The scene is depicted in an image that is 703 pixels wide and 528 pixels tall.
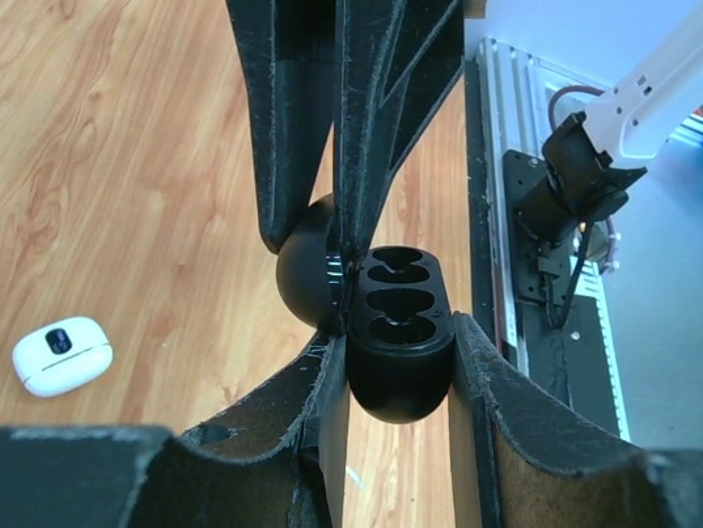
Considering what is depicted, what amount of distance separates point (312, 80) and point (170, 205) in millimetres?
365

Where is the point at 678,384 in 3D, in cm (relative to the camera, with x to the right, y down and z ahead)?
(34.9, 12.9, 57.1)

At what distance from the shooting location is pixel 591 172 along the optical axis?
19.14 inches

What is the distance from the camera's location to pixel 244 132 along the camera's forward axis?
1.800 feet

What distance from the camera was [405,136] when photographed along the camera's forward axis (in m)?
0.164

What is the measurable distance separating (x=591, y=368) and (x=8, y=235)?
0.512 metres

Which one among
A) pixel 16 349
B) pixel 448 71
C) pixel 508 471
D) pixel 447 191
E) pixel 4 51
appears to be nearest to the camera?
pixel 508 471

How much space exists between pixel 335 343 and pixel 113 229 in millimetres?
389

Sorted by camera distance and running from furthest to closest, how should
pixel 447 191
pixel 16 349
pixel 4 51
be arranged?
1. pixel 447 191
2. pixel 4 51
3. pixel 16 349

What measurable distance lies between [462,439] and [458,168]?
54.5 cm

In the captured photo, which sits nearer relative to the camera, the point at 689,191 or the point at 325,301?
the point at 325,301

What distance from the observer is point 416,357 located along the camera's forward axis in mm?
113

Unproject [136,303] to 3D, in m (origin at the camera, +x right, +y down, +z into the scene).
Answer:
(-0.158, 0.029, 0.437)

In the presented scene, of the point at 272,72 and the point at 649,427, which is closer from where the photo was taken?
the point at 272,72

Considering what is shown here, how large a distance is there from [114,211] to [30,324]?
10.6 cm

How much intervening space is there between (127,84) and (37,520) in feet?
1.837

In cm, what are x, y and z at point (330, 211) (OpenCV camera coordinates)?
(-0.5, -1.2, 13.5)

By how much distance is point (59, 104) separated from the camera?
498mm

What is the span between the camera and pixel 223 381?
429mm

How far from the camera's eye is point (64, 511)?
34 mm

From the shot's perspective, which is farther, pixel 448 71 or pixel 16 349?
pixel 16 349

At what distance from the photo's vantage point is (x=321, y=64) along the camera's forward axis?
15.3cm

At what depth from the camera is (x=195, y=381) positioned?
423 millimetres
